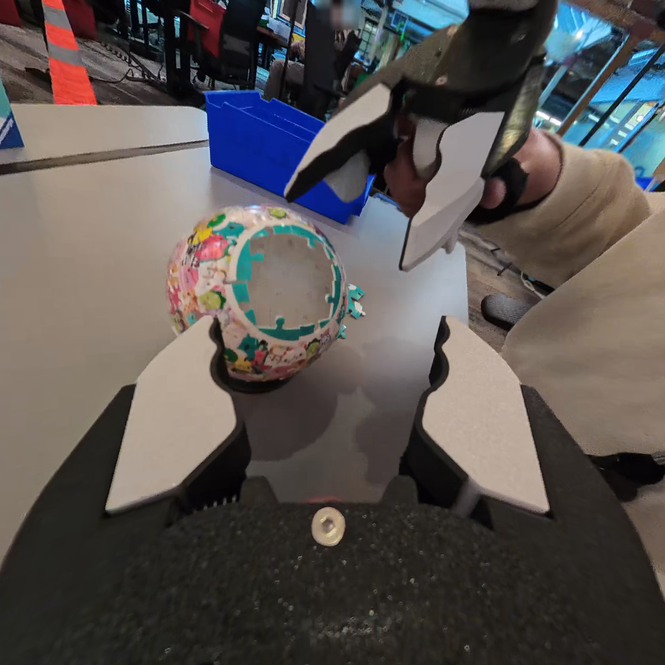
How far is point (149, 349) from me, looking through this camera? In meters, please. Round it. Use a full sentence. Seen from the camera, point (149, 349) lies at a depth of 0.23 metres.
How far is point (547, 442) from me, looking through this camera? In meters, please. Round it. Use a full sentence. Seen from the camera, point (547, 442) lies at a depth of 0.07 metres.
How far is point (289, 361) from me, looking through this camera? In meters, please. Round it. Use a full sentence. Seen from the camera, point (289, 361) lies at a depth of 0.18 metres.
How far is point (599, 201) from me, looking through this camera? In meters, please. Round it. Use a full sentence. Seen from the camera, point (599, 201) lies at a depth of 0.23 metres.
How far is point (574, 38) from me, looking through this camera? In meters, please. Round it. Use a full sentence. Seen from the camera, point (574, 38) lies at a depth of 4.80 metres.
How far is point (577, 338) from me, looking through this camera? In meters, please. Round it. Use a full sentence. Seen from the camera, point (577, 338) lies at a depth of 0.25 metres.
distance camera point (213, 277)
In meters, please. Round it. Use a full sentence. From the lens, point (213, 277) is about 0.15 metres away.
